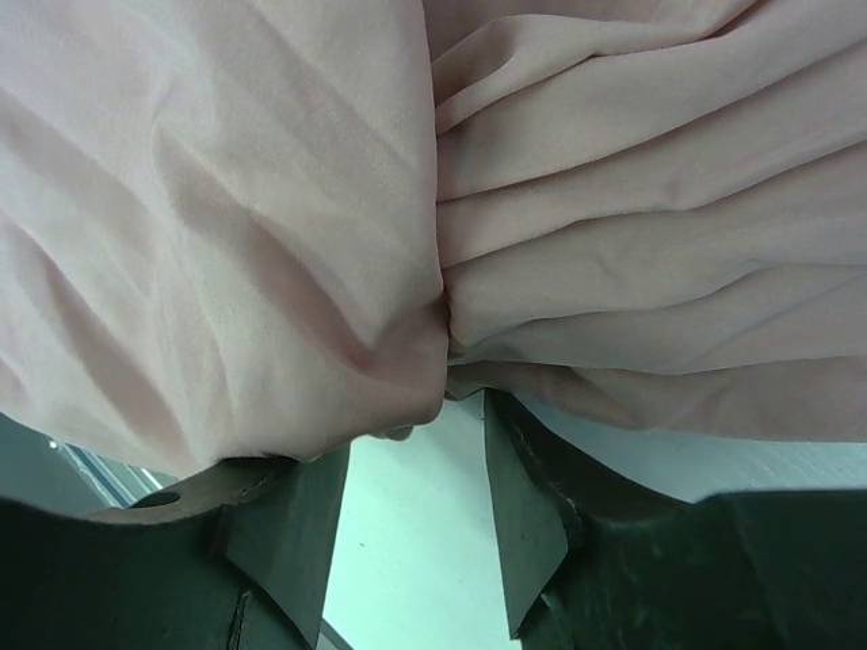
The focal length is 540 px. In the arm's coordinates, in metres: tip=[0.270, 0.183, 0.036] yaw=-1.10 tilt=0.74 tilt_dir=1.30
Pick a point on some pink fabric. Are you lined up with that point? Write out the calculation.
Pink fabric: at (278, 210)
Going straight down, the gripper lands at: (433, 386)
Gap right in the image ~ 0.003 m
Gap up in the image ~ 0.059 m
Image right, in the arm's axes = (cos(yaw), sin(yaw)) = (cos(-1.10), sin(-1.10)) = (0.454, -0.891)
Image up, in the arm's axes = (-sin(yaw), cos(yaw)) = (0.891, 0.454)
Move = gap right * image right + gap up * image up = 0.003 * (0.454, -0.891) + 0.059 * (0.891, 0.454) = (0.054, 0.024) m
New position = tip + move = (0.270, 0.183) + (0.054, 0.024) = (0.324, 0.207) m
Distance to move = sqrt(0.054**2 + 0.024**2) = 0.059 m
Lined up (within 0.02 m)? 0.059 >= 0.02, so no
